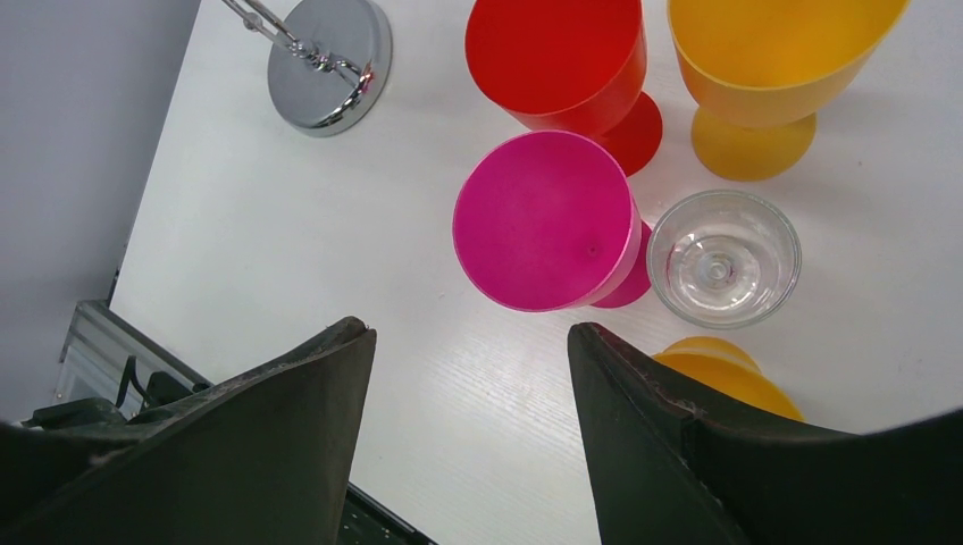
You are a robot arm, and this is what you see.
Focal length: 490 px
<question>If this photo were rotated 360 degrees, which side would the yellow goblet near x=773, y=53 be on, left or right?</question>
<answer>right</answer>
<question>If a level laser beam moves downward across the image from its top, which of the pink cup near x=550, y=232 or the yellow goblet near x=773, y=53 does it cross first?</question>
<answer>the yellow goblet</answer>
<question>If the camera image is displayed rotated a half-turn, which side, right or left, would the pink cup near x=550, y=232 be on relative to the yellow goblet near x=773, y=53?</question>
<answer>right</answer>
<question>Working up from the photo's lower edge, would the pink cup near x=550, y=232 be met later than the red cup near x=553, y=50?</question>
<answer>no</answer>
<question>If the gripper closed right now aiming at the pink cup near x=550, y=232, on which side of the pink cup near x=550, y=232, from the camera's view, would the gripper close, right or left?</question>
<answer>left</answer>
